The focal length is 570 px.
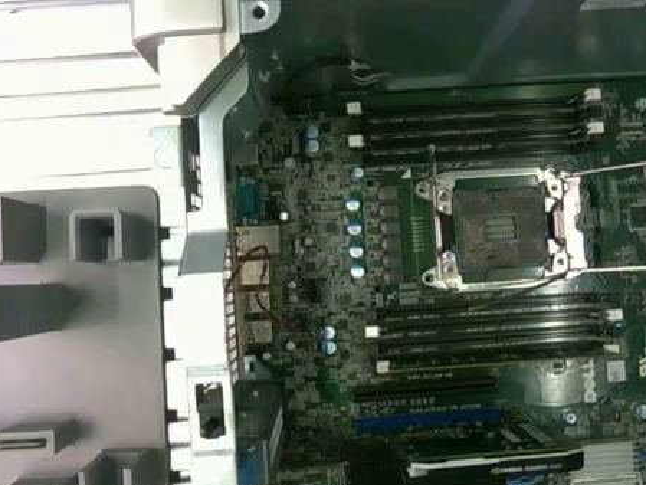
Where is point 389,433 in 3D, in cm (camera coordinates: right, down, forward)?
(3.9, 11.4, 33.5)

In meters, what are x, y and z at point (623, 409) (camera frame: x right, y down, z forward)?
(0.190, 0.106, 0.353)

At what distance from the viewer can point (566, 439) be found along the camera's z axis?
297mm

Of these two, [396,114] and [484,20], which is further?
[396,114]

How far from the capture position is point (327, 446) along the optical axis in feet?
1.121

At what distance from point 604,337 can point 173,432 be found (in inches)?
11.06

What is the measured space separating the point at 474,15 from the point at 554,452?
0.706 feet

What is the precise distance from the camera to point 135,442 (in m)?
0.366

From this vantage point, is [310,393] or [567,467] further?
[310,393]

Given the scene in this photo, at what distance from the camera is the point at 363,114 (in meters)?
0.352

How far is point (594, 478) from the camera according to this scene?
0.345 meters

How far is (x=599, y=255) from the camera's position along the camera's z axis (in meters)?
0.358

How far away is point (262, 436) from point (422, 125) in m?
0.213

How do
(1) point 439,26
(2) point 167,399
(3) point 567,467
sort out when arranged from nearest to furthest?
(1) point 439,26
(3) point 567,467
(2) point 167,399

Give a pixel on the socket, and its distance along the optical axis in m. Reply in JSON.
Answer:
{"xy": [497, 232], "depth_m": 0.356}

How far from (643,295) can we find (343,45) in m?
0.244

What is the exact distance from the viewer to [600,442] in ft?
1.131

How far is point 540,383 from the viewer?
1.160 ft
